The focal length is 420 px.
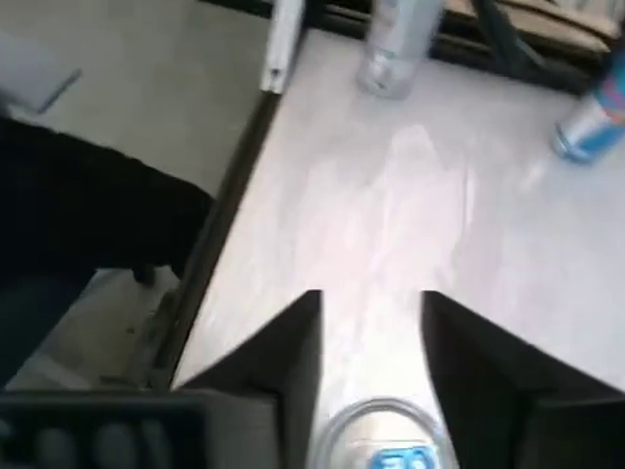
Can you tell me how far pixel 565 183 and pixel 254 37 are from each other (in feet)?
4.14

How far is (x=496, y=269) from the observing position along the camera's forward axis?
0.34m

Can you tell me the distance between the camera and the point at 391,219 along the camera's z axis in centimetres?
35.6

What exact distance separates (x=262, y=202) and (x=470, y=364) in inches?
11.51

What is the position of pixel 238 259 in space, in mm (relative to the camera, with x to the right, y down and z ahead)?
(-56, 20, 326)

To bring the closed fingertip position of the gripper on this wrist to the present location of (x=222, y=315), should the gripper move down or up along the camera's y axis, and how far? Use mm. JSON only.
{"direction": "down", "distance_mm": 39}

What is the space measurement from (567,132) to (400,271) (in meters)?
0.23

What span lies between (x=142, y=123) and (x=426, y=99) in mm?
996

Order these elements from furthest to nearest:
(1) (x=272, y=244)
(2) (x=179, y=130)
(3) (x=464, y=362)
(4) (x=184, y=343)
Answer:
1. (2) (x=179, y=130)
2. (1) (x=272, y=244)
3. (4) (x=184, y=343)
4. (3) (x=464, y=362)

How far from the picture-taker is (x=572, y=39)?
0.48 metres

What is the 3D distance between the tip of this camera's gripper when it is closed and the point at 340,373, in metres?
0.20

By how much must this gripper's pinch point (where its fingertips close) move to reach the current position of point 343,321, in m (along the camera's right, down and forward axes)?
(0.006, 0.045, 0.201)

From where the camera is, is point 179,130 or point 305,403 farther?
point 179,130

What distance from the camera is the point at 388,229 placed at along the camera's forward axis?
35.1 centimetres

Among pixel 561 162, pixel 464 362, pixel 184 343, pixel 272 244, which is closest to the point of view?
pixel 464 362

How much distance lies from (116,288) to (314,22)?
2.356 ft

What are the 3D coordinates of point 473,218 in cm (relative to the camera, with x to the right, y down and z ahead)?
(14.2, -1.4, 36.4)

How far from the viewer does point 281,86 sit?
1.368 feet

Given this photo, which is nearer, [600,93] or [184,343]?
[184,343]

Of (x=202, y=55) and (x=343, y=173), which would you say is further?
(x=202, y=55)

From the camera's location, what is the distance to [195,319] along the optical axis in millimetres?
299

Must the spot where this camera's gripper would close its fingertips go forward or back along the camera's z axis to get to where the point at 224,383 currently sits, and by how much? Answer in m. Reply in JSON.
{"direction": "back", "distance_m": 0.048}

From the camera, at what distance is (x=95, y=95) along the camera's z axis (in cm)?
123.9

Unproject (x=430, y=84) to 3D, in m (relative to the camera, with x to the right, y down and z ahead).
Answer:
(0.126, -0.160, 0.443)

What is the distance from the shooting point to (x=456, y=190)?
0.38 metres

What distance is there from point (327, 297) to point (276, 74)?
0.23m

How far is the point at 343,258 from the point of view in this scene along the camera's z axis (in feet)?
1.10
